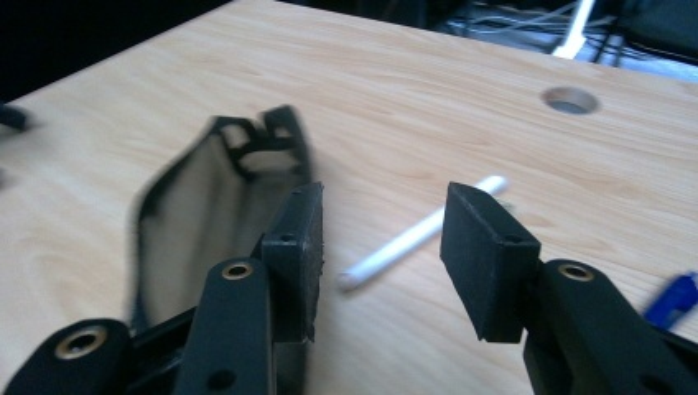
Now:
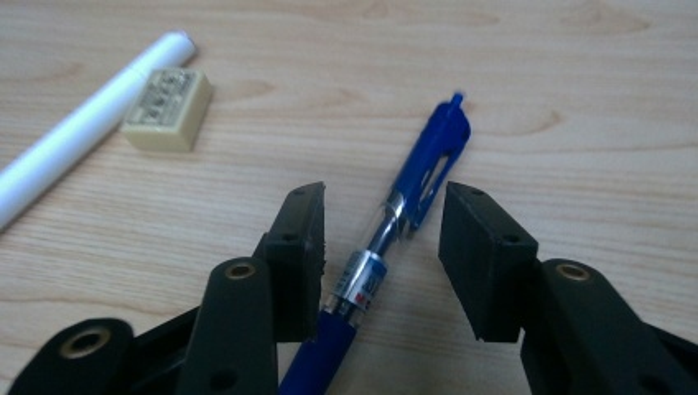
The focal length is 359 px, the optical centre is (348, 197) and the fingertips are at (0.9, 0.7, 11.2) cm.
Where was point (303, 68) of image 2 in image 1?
[572, 217]
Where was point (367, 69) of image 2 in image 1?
[619, 232]
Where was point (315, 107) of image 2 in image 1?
[580, 246]
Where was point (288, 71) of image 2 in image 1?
[562, 217]
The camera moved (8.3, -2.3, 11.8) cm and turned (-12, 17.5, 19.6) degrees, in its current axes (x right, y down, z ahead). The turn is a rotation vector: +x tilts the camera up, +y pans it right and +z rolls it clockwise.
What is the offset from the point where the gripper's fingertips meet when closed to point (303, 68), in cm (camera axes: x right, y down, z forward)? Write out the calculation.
Same point in image 1: (572, 217)
Lens distortion: small
Corrected for the turn = (572, 217) rotated by (12, -17.5, -19.6) degrees = (429, 93)
Shift in x = 429 − 303 = 126 px
Pixels from centre = 429 − 348 = 81 px
Depth = (focal length × move right − pixels from centre × move ahead) ÷ shift = (359 × 8.3 − 81 × 11.8) ÷ 126 = (2979.7 − 955.8) ÷ 126 = 2023.9 ÷ 126 = 16.1 cm
Right of the camera = (x − centre x) × depth ÷ focal length = (303 − 348) × 16.1 ÷ 359 = -2.0 cm
Down from the camera = (y − centre y) × depth ÷ focal length = (68 − 197) × 16.1 ÷ 359 = -5.8 cm
From the fingertips = (right, down, depth) − fingertips = (-2.0, -5.8, 16.1) − (0.9, 0.7, 11.2) = (-2.9, -6.5, 4.9) cm
Between the fingers? no
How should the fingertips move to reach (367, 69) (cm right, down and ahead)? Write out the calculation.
Same point in image 1: (619, 232)
Lens distortion: small
Corrected for the turn = (619, 232) rotated by (12, -17.5, -19.6) degrees = (466, 94)
Shift in x = 466 − 367 = 99 px
Pixels from centre = 466 − 348 = 118 px
Depth = (focal length × move right − pixels from centre × move ahead) ÷ shift = (359 × 8.3 − 118 × 11.8) ÷ 99 = (2979.7 − 1392.4) ÷ 99 = 1587.3 ÷ 99 = 16.0 cm
Right of the camera = (x − centre x) × depth ÷ focal length = (367 − 348) × 16.0 ÷ 359 = 0.8 cm
Down from the camera = (y − centre y) × depth ÷ focal length = (69 − 197) × 16.0 ÷ 359 = -5.7 cm
From the fingertips = (right, down, depth) − fingertips = (0.8, -5.7, 16.0) − (0.9, 0.7, 11.2) = (-0.1, -6.4, 4.8) cm
Between the fingers? no
